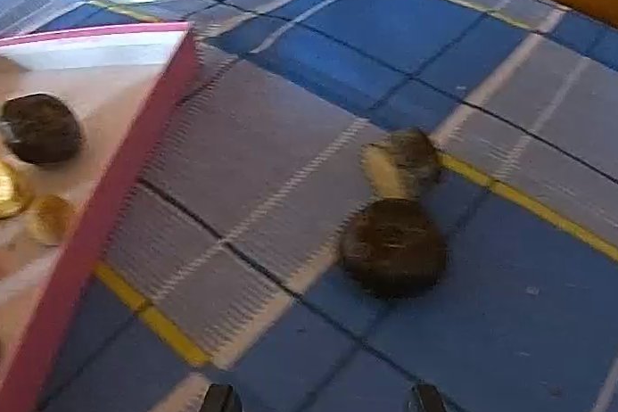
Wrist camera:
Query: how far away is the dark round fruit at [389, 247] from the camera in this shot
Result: 21.6 cm from the camera.
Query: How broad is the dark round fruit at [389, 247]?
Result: Something like 4.0 cm.
